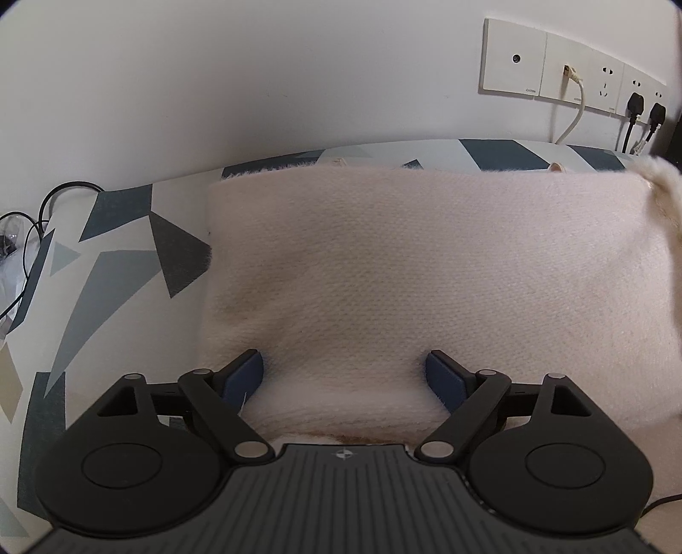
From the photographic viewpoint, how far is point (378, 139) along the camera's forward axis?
0.33 meters

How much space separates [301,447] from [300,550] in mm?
27

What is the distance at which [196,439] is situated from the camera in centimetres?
6.0

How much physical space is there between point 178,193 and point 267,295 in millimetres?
219

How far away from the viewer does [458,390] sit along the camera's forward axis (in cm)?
10.6

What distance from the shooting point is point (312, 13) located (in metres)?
0.21

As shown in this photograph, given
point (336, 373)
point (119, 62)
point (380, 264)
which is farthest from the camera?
point (119, 62)

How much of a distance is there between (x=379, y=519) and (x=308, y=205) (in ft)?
0.51

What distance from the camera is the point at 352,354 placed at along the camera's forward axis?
5.38 inches

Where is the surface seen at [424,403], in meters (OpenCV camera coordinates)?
(0.035, 0.052, 0.123)

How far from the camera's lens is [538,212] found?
0.554 feet

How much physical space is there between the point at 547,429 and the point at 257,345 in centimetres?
12.2

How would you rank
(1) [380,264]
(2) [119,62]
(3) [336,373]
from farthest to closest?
(2) [119,62], (1) [380,264], (3) [336,373]

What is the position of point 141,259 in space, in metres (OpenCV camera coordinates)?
(-0.177, -0.019, 0.241)

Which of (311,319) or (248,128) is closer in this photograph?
(311,319)

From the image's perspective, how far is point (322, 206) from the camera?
0.17 metres

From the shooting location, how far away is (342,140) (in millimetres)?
326

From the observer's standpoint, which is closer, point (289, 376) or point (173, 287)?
point (289, 376)

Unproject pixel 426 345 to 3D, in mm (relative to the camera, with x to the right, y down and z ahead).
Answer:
(38, 29, 136)

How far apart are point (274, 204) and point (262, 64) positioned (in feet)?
0.60

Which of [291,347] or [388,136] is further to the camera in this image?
[388,136]

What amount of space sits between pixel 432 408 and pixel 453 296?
0.06 m

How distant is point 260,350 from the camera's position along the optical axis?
0.463ft
